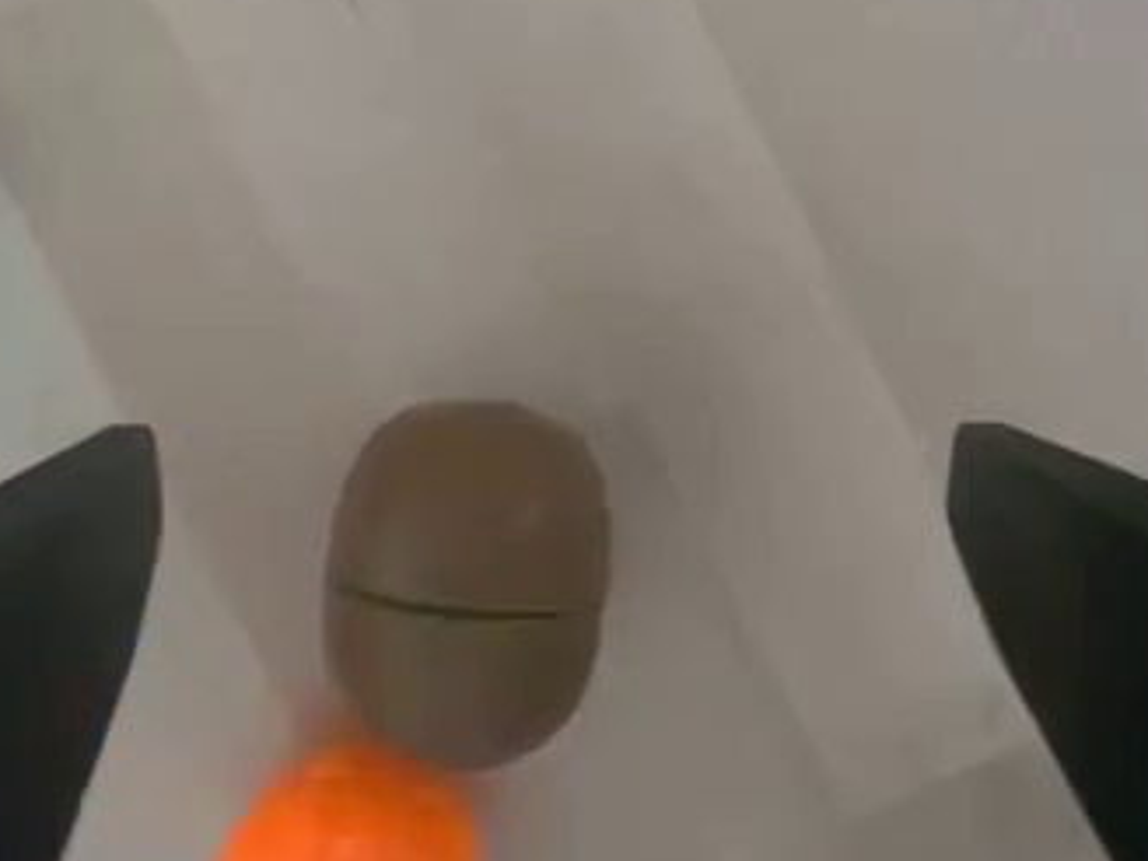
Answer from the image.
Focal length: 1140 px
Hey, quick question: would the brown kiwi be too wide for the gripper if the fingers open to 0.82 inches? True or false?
true
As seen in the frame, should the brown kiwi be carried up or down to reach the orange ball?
down
